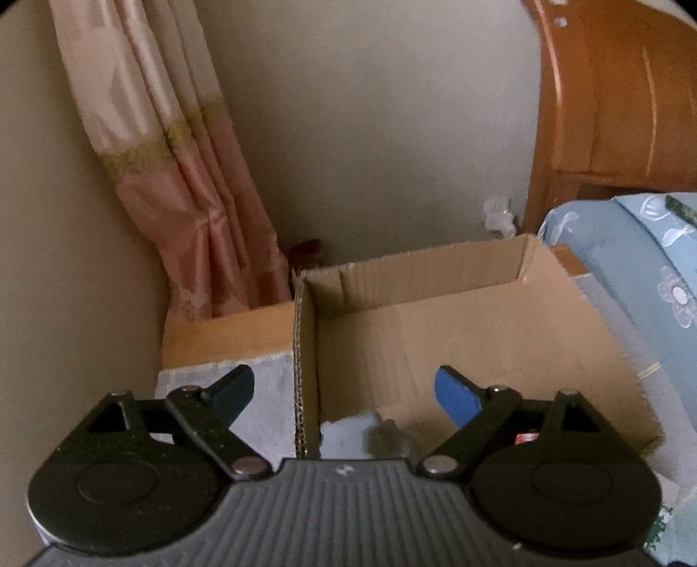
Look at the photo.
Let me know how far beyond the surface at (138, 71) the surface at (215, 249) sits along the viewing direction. 251 mm
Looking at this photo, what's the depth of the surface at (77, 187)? 363 mm
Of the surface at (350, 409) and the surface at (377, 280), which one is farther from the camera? the surface at (377, 280)
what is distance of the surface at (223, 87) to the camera 608 mm
